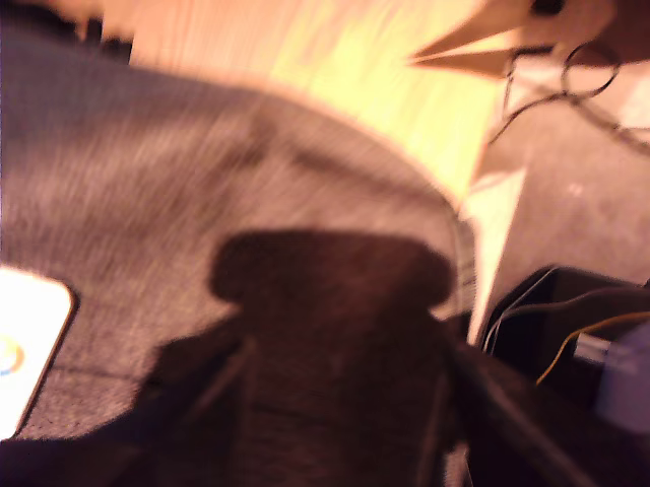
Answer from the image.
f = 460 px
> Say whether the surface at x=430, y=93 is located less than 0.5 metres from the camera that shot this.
yes
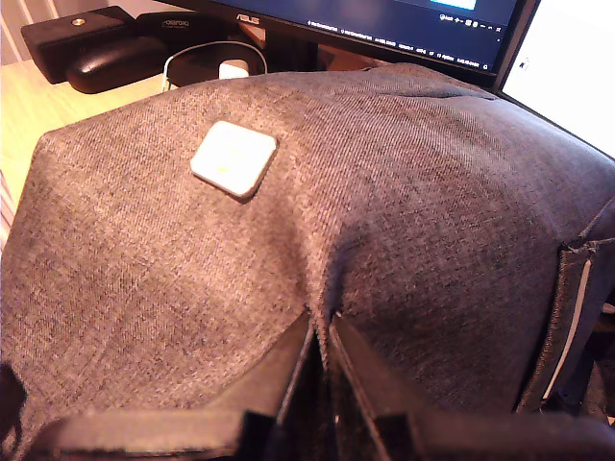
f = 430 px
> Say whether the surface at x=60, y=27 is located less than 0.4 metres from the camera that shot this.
no
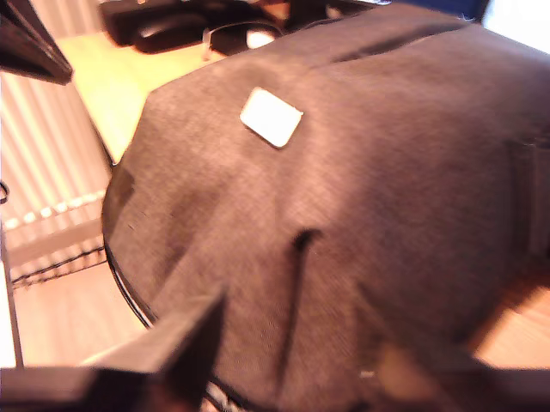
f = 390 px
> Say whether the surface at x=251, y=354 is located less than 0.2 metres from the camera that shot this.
no
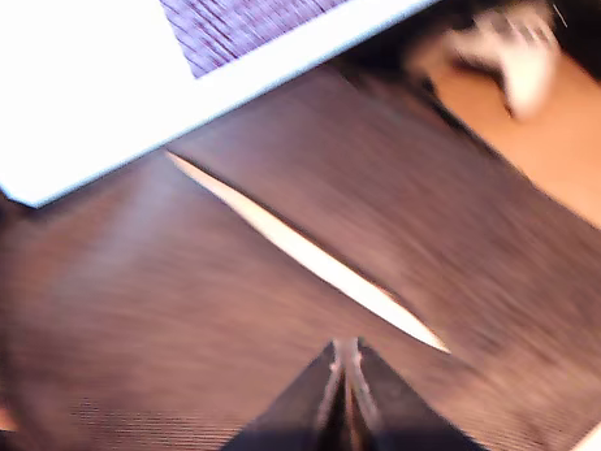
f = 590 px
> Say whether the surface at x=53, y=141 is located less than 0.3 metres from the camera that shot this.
no
